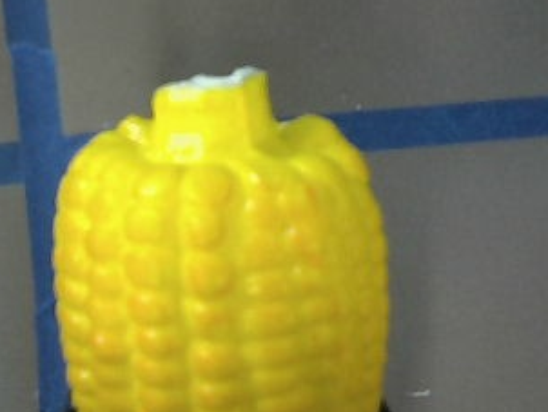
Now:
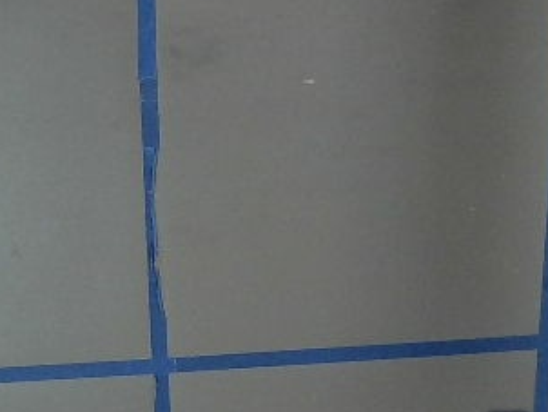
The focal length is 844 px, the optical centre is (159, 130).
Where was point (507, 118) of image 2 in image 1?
out of view
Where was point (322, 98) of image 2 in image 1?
out of view
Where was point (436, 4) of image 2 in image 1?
out of view
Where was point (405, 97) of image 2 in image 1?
out of view
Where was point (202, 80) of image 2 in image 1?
hidden
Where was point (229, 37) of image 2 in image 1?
hidden
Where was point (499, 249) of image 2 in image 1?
out of view
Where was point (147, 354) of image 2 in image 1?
out of view
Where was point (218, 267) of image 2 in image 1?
out of view
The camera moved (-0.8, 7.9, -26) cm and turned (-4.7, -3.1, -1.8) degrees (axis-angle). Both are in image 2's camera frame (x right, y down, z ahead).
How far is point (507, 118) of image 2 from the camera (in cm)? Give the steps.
Match in image 1: out of view, so can't triangulate
Depth by eye ≈ 48.6 cm
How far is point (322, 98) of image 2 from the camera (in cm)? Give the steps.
Match in image 1: out of view, so can't triangulate
Depth by eye ≈ 47.8 cm
